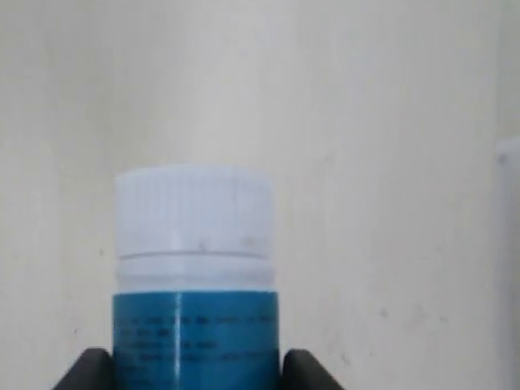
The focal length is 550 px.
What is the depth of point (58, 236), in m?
0.165
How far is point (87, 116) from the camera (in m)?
0.175
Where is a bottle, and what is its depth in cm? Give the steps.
Pixel: (193, 331)
Edges: (113, 349), (278, 349)
Span in the image = 278 - 113 = 165 px
Actual span ≈ 3.2 cm
Distance from the camera = focal length × actual span / span in the image = 550 × 3.2 / 165 = 10.7 cm
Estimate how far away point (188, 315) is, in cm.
10.1
